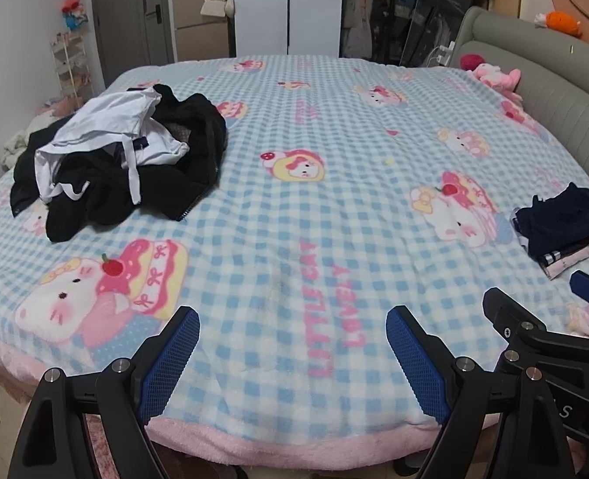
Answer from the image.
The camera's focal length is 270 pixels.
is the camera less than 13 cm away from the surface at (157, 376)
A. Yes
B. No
A.

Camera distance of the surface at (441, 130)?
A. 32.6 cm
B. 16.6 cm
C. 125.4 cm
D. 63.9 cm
D.

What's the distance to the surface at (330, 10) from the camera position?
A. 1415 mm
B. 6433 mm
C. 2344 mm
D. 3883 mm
A.

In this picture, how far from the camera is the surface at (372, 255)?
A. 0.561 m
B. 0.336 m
B.

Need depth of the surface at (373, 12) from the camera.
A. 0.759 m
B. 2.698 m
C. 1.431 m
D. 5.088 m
C.

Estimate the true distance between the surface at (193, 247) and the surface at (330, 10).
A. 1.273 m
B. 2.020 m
B.

